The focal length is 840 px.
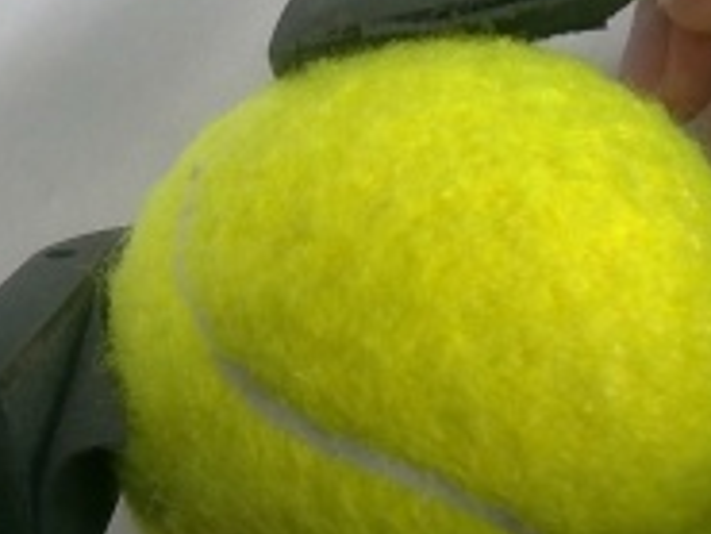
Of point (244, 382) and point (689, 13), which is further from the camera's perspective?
point (689, 13)

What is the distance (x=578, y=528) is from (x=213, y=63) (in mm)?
131

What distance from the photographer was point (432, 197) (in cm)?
7.6

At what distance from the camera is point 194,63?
0.570 feet

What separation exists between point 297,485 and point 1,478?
0.026 meters

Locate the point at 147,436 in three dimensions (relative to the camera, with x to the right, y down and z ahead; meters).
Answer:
(-0.020, 0.017, 0.082)

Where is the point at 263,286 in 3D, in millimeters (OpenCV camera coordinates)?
(-8, 2, 77)

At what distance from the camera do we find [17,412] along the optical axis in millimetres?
75

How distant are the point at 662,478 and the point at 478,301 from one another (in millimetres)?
24

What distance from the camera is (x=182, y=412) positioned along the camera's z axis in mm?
80

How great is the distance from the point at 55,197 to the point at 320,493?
0.103 meters

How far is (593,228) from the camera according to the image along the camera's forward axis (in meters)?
0.075

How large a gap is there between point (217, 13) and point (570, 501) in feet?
0.449

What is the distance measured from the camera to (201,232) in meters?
0.082

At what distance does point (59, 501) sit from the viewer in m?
0.080

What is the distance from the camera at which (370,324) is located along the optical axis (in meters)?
0.073

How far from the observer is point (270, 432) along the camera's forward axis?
7.5 cm

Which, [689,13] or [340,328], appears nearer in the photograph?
[340,328]

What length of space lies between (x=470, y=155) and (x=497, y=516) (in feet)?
0.108

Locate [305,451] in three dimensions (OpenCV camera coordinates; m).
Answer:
(-0.004, 0.017, 0.074)

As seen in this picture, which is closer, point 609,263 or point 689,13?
point 609,263
